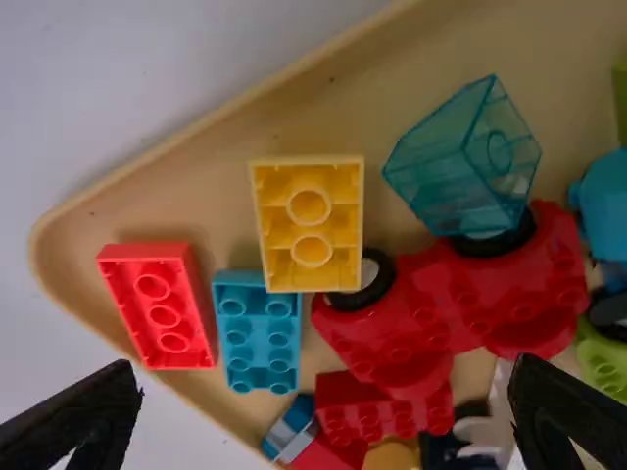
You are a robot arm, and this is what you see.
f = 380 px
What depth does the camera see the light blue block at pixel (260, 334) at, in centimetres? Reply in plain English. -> The camera is separated from the light blue block at pixel (260, 334) by 15.1 cm.
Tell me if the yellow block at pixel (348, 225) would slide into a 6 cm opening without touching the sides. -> Yes.
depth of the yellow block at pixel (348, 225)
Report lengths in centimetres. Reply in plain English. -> The camera is separated from the yellow block at pixel (348, 225) by 12.4 cm.
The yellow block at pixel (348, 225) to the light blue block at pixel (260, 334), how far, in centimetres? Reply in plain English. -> The estimated distance from the light blue block at pixel (260, 334) to the yellow block at pixel (348, 225) is 6.0 cm.
